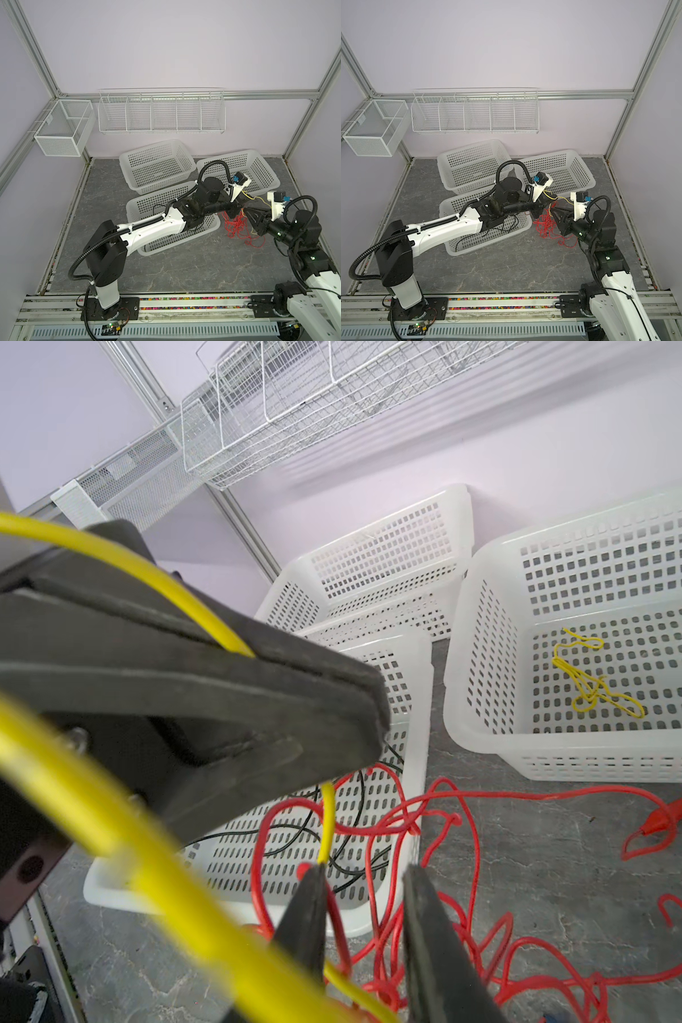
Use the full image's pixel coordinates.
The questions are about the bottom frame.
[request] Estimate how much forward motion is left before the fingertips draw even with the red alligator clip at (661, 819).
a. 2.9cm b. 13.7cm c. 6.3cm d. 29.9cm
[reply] b
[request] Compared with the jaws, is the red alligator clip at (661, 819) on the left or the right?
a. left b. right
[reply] b
